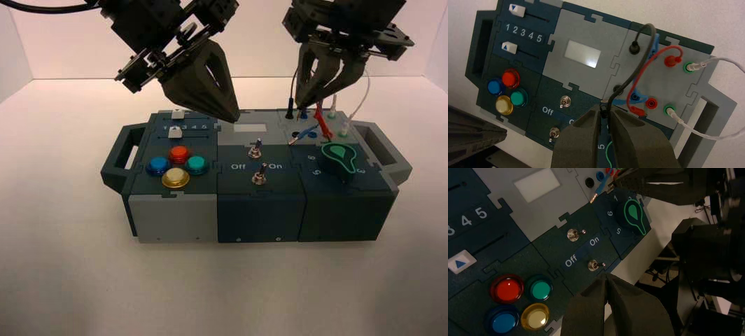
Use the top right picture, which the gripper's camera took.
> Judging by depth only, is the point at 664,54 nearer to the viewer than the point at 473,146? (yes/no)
No
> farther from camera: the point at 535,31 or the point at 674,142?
point at 535,31
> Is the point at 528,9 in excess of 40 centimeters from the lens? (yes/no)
No
